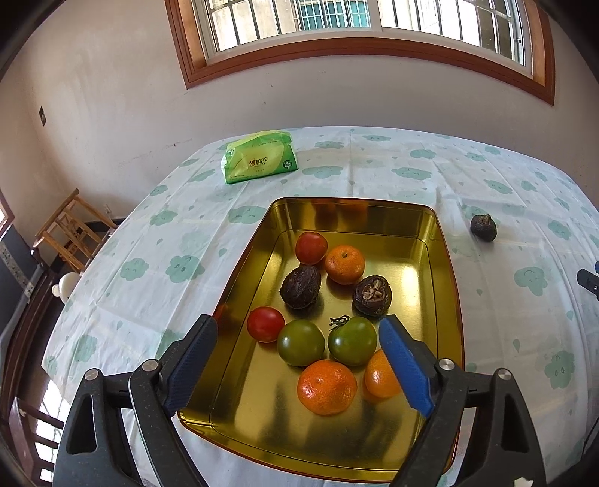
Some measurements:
distance camera pixel (245, 157)
Answer in cm.
37.1
Now determine: pixel (166, 102) or pixel (268, 167), which is farther from the camera?
pixel (166, 102)
From the camera's viewpoint, is pixel (489, 221) closer in than pixel (276, 385)? Reply YES or NO.
NO
Compute the depth of pixel (263, 64) in camera coordinates. Answer in cm.
60.4
Quick one: depth of pixel (271, 212) (cm)?
24.0
Taking depth into account, what's the distance between pixel (276, 385) and pixel (166, 102) (cm)?
115.2
